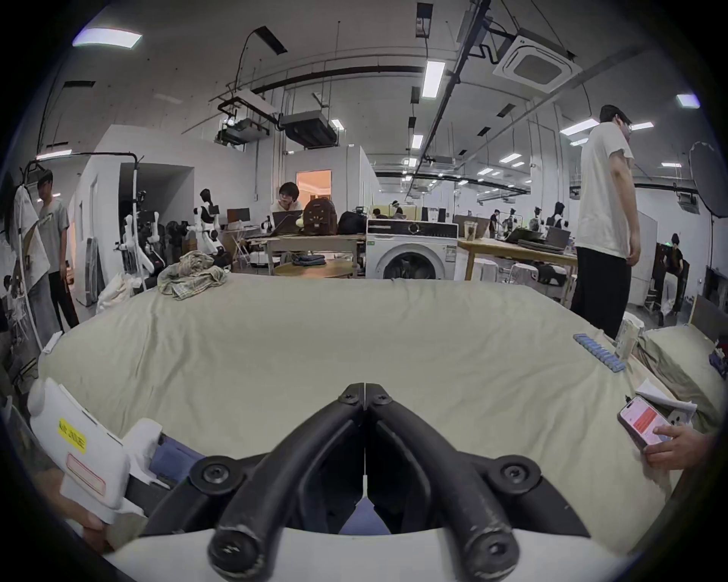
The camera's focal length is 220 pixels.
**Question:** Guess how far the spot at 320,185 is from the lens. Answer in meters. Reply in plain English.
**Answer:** The camera is separated from the spot at 320,185 by 5.891 meters.

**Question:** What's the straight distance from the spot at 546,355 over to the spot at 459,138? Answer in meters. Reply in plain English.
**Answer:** As the crow flies, the spot at 546,355 to the spot at 459,138 is 9.139 meters.

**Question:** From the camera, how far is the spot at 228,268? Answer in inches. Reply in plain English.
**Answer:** Measured from the camera, the spot at 228,268 is 131.8 inches away.

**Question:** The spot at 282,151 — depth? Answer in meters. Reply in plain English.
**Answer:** From the viewpoint of this photo, the spot at 282,151 is 5.273 meters away.

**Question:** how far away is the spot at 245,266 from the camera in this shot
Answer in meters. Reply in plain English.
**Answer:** The estimated depth of the spot at 245,266 from the camera is 3.971 meters.

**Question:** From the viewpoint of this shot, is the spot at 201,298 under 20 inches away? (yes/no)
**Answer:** no

